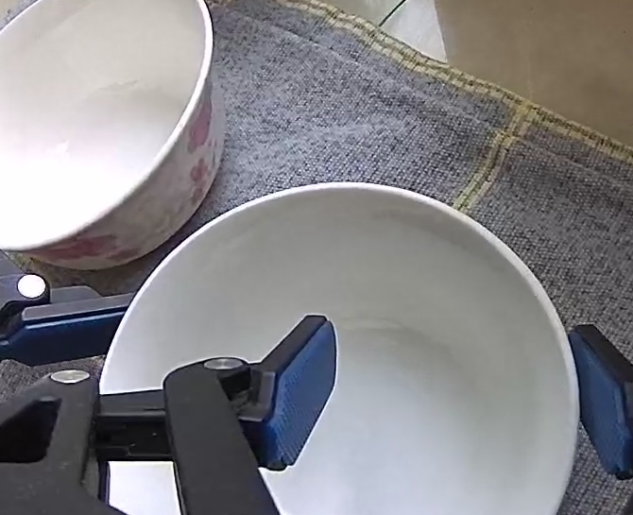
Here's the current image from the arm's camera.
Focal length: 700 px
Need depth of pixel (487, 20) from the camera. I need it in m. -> 0.248 meters.
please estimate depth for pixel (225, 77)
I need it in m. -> 0.268 meters.
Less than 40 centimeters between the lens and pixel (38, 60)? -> Yes.
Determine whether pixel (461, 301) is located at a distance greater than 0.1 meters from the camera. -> Yes.
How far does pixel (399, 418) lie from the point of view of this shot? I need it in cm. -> 15.9 centimeters.
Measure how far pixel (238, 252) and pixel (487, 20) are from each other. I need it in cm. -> 14.1 centimeters.
